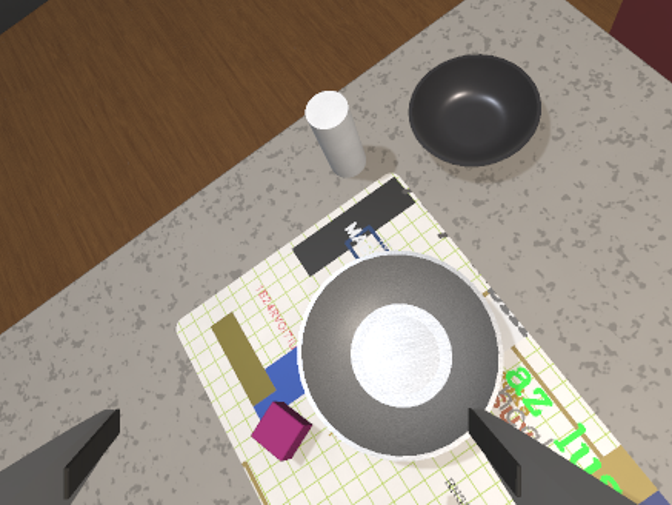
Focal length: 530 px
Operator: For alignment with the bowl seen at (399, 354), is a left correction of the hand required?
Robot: no
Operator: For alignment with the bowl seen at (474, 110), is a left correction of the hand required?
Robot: no
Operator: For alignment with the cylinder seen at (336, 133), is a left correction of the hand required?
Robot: no
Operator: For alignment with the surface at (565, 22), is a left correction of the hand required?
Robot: no
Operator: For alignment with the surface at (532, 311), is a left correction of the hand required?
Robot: no
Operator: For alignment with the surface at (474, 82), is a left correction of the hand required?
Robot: no
